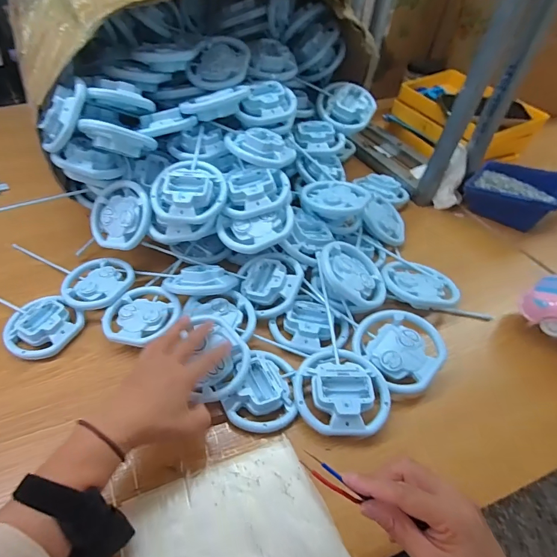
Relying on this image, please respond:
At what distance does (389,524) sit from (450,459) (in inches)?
6.69

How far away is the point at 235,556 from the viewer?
348 mm

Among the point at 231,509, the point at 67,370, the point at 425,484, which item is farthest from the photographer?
the point at 67,370

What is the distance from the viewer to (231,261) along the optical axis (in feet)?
2.04

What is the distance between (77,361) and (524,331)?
613mm

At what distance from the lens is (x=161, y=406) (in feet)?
1.14

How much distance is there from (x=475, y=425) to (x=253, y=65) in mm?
602

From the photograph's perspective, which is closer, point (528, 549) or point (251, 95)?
point (251, 95)

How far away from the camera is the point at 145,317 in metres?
0.49

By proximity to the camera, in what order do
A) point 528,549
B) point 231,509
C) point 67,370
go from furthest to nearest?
1. point 528,549
2. point 67,370
3. point 231,509

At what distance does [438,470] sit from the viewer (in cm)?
44.4

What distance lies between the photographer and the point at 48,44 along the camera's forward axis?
0.48 metres

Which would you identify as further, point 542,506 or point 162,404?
point 542,506

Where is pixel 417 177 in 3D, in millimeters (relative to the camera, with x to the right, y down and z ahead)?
(248, -186, 787)

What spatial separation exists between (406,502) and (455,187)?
59.4 centimetres

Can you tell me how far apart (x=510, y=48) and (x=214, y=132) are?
0.43 metres

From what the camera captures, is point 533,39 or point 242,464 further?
point 533,39

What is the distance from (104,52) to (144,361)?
54.0 centimetres

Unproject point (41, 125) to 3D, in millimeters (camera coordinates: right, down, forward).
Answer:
(-324, -208, 487)

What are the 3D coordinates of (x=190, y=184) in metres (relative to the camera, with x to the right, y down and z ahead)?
(-0.124, -0.127, 0.518)

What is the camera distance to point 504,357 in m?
0.56

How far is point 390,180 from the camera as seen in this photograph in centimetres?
78.3

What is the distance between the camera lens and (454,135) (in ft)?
2.29
